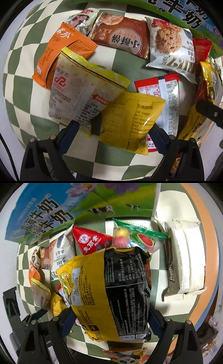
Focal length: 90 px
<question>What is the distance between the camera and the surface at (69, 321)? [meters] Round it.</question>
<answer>0.07 m</answer>
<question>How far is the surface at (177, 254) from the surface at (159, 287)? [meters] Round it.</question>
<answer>0.06 m</answer>
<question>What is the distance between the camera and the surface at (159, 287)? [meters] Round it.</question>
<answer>0.12 m</answer>
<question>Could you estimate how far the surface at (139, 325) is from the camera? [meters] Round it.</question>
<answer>0.08 m</answer>
